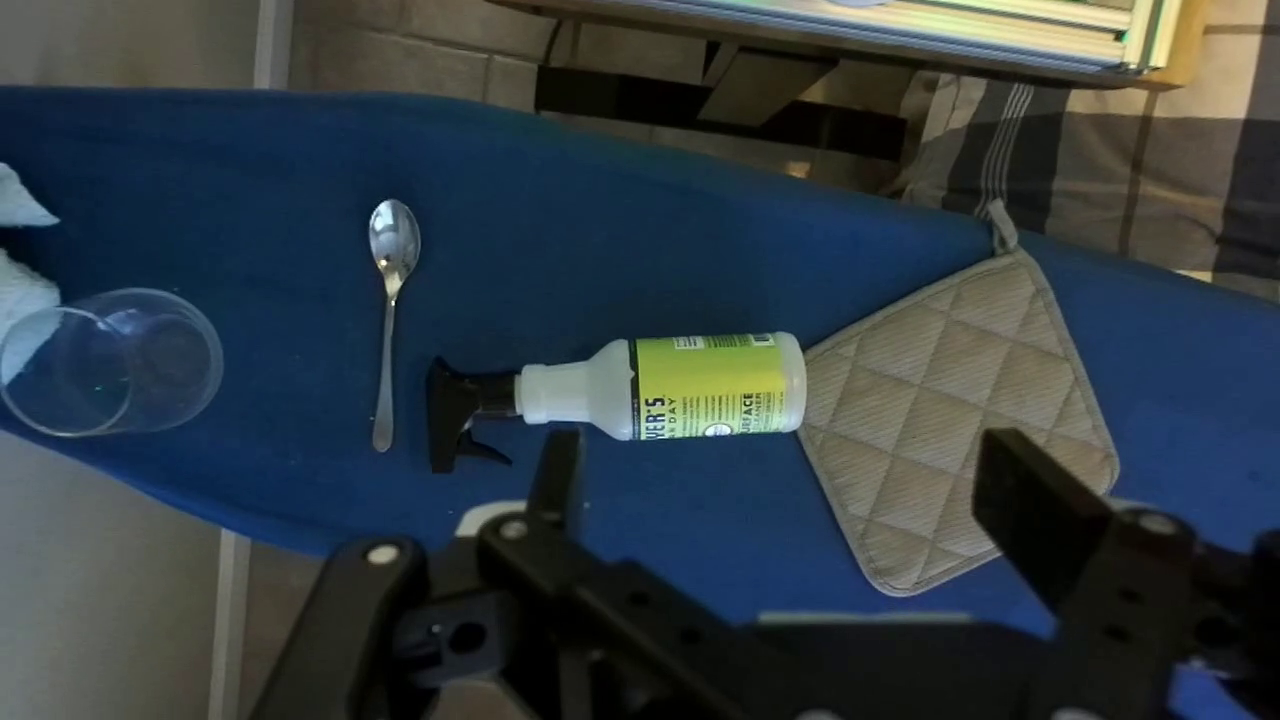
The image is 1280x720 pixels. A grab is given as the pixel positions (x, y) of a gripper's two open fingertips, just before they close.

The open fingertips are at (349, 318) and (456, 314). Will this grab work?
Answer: No

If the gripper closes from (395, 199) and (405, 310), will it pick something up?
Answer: No

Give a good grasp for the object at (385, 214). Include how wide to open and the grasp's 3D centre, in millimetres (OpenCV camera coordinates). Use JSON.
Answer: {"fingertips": [[361, 262], [436, 264]], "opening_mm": 50, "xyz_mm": [-168, -69, 501]}

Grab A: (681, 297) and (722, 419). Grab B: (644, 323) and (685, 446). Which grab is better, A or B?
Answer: B

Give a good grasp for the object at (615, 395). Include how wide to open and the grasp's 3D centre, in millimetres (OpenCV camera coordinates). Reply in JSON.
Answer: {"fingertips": [[597, 439], [628, 328]], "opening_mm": 78, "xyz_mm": [-21, 13, 492]}

